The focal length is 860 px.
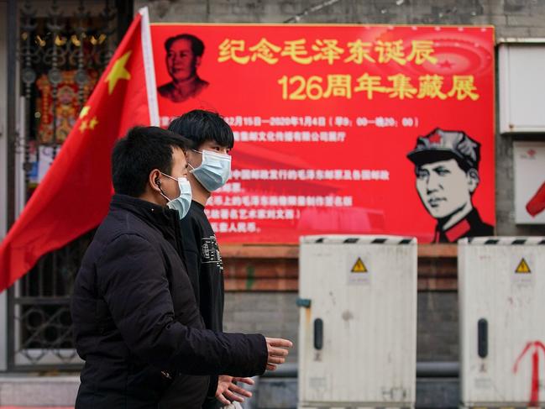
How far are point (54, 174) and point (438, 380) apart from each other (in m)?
3.33

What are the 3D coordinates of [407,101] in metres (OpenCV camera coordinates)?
(1.10, -0.84, 7.00)

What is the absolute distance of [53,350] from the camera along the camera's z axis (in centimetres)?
703

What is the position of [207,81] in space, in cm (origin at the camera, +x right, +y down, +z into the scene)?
(-53, -100, 701)

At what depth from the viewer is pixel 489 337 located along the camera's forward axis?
19.7ft

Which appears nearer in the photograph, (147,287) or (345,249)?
(147,287)

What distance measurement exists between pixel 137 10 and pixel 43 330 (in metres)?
2.73

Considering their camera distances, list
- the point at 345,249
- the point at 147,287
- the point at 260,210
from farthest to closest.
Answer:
1. the point at 260,210
2. the point at 345,249
3. the point at 147,287

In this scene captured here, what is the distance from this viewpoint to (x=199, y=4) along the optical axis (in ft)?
23.1

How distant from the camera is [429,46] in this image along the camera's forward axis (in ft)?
23.1

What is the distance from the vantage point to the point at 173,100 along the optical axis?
6.99 metres

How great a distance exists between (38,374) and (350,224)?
2829 millimetres

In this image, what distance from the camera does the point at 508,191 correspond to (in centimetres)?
707

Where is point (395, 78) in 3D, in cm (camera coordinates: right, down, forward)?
(101, -103, 701)

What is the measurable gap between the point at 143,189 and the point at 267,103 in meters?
4.46

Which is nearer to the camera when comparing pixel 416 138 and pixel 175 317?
pixel 175 317

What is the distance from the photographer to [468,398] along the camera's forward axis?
5992 mm

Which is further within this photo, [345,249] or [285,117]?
[285,117]

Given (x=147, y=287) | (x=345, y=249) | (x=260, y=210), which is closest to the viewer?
(x=147, y=287)

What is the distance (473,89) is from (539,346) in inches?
86.5

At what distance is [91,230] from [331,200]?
1996 mm

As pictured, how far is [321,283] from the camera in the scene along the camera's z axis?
233 inches

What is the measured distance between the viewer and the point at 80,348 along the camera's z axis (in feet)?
8.20
